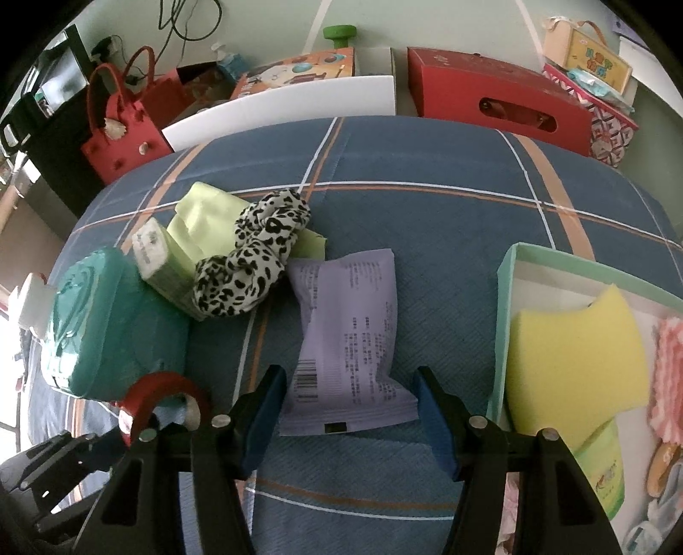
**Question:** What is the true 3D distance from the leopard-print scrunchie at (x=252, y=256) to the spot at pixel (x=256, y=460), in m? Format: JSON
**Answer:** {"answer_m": 0.091}

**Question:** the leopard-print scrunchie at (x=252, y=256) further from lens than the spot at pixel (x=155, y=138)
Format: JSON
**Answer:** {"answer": false}

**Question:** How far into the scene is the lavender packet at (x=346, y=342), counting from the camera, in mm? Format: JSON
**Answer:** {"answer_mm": 108}

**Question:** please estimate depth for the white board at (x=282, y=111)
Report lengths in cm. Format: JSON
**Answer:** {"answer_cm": 29.6}

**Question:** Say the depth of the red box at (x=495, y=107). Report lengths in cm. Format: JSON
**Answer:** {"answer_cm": 27.1}

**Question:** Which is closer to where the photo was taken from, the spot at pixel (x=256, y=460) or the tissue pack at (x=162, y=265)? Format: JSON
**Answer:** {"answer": "spot at pixel (x=256, y=460)"}

